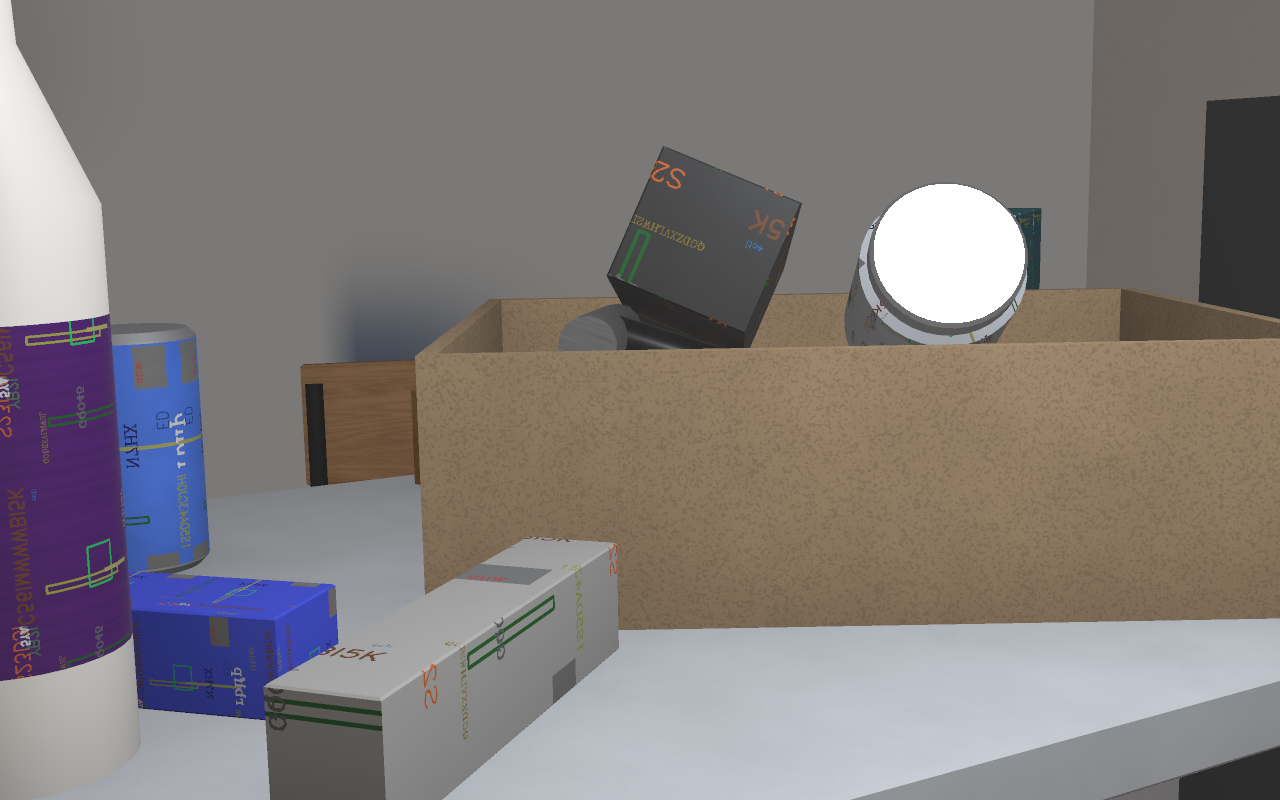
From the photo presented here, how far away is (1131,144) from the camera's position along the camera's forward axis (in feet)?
17.65

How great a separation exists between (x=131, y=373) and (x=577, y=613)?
283 millimetres

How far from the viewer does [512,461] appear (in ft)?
1.98

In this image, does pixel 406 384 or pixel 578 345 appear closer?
pixel 578 345

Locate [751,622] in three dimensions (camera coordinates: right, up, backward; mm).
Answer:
(48, -96, -614)

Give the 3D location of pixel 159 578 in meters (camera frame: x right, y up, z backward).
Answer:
(-0.190, -0.070, -0.564)

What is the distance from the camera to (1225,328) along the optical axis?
72.7 centimetres

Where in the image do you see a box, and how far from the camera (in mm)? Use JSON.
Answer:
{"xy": [444, 677], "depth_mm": 444}

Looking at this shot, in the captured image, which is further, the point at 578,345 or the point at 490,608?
the point at 578,345

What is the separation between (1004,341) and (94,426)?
23.23 inches

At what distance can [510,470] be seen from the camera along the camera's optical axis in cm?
60.4

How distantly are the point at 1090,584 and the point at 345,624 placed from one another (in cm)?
32.3

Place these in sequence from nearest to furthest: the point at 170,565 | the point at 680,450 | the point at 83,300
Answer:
the point at 83,300, the point at 680,450, the point at 170,565

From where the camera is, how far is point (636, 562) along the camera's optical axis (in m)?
0.61

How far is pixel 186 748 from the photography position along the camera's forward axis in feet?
1.61

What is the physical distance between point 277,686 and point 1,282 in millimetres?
147

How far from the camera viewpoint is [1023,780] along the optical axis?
1.585 feet

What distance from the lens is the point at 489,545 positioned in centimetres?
60.9
